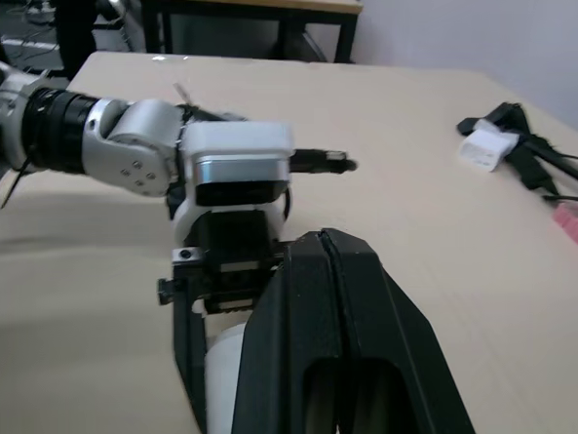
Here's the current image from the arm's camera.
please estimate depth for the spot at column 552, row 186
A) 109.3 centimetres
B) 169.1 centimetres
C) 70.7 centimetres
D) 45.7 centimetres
D) 45.7 centimetres
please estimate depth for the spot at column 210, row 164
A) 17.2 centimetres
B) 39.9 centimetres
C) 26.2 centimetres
A) 17.2 centimetres
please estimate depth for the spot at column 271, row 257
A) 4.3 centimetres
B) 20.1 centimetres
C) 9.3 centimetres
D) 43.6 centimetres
B) 20.1 centimetres
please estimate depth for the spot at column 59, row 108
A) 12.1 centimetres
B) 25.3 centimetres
B) 25.3 centimetres
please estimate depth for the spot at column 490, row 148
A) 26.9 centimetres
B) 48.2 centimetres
B) 48.2 centimetres
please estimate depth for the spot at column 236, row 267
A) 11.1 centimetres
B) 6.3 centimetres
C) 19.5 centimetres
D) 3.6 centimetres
C) 19.5 centimetres
